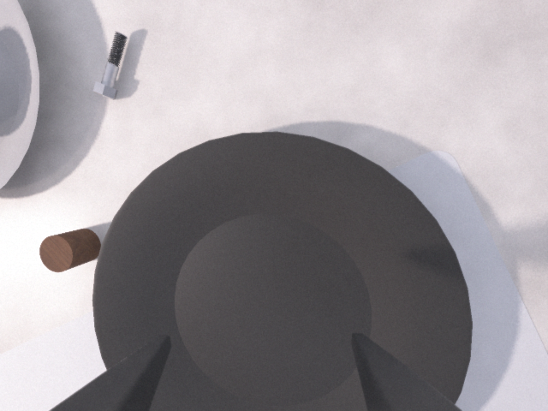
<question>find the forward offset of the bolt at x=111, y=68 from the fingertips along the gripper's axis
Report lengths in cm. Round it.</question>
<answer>about 12 centimeters</answer>
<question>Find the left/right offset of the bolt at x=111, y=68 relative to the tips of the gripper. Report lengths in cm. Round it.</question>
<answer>10 centimeters left</answer>
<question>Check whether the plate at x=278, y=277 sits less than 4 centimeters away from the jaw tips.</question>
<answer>no</answer>
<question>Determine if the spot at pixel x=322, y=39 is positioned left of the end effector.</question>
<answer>no</answer>
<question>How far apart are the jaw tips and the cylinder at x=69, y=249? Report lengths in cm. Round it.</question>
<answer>about 15 centimeters</answer>
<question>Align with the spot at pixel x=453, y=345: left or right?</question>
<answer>right</answer>
